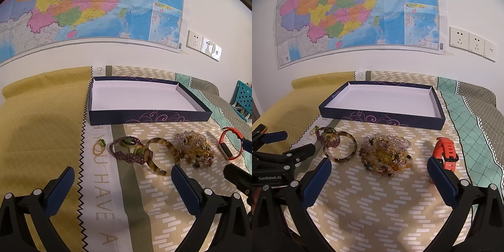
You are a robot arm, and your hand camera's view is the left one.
foreground pick, the yellow cloth seen at (34, 135) vs the patterned cloth seen at (170, 194): the patterned cloth
pixel (30, 175) range from camera: 11.8 cm
pixel (104, 214) depth value: 9.9 cm
point-to-point distance the yellow cloth seen at (34, 135)–the patterned cloth seen at (170, 194): 24.4 cm
d(pixel (30, 175), pixel (104, 214)): 11.7 cm
nearer item, pixel (63, 100) vs pixel (127, 212): pixel (127, 212)
camera-to-pixel (115, 34) distance: 32.6 cm
pixel (187, 60) distance from lens: 43.1 cm
